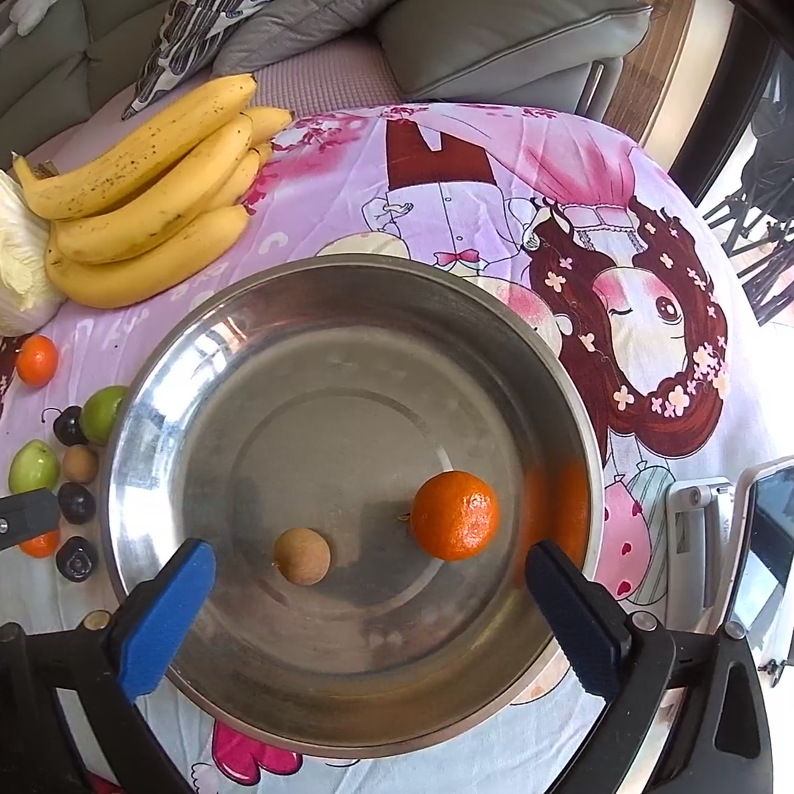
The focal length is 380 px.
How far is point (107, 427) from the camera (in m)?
0.174
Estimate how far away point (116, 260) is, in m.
0.198
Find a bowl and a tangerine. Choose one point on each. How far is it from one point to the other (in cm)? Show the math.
Bowl: pixel (306, 398), depth ≈ 19.5 cm
Tangerine: pixel (452, 511), depth ≈ 14.3 cm
Difference across the image ≈ 8.2 cm
Depth difference = 19.5 - 14.3 = 5.2 cm
Total distance = √(difference across the image² + depth difference²) = √(8.2² + 5.2²) = 9.7 cm
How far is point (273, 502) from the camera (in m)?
0.183
